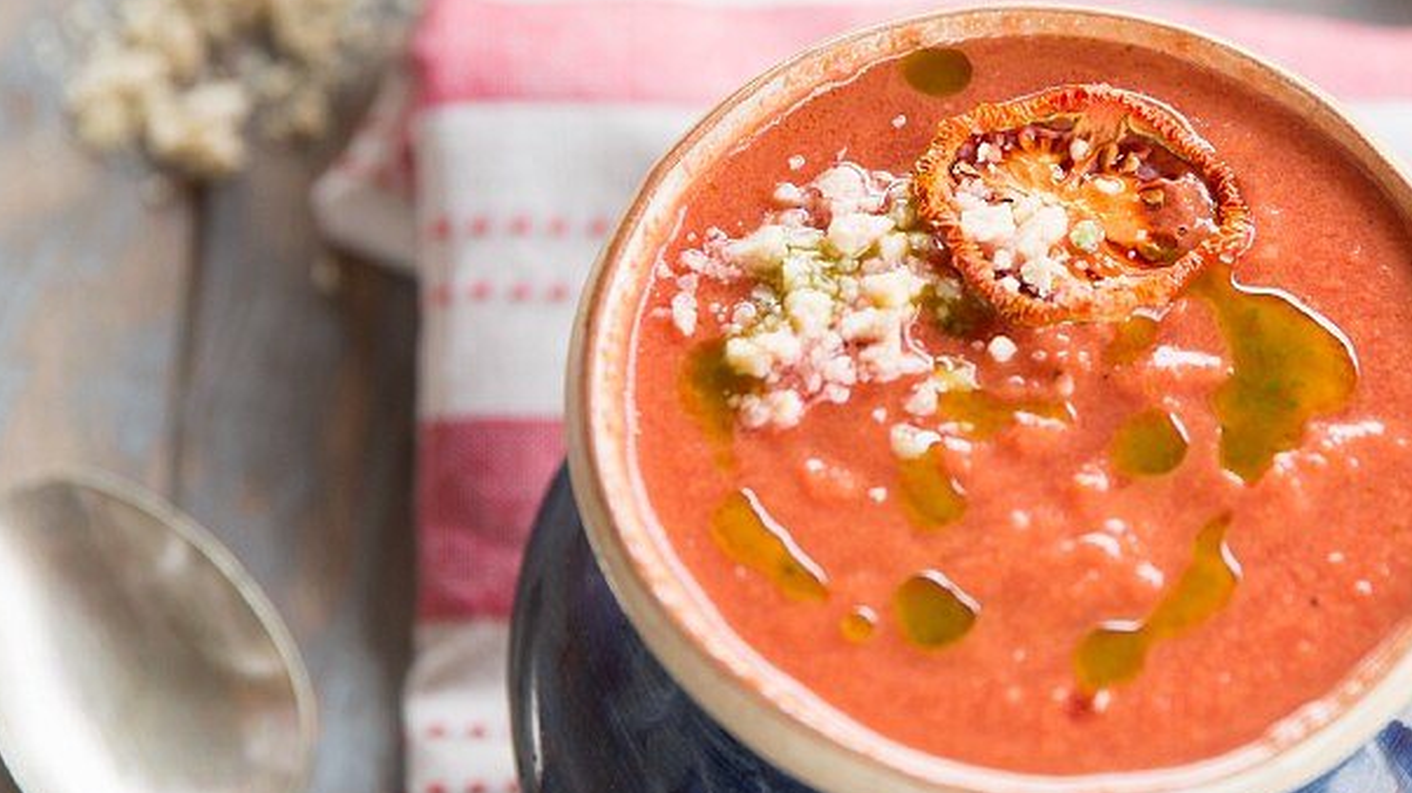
Give me the range from the camera to the striped kitchen towel at (493, 442). Give it in centimeters. Digits only.
60.5
Give me the range from the camera to the rim of bowl at (922, 770). Give it in centimeters. Digits only.
47.6
Give me the range from the camera to the roasted tomato slice at (1080, 202). Give it in centimeters. Digits only.
52.7
Give me the range from the camera to the metal spoon at (158, 716). Give it in centimeters. Digits only.
58.7
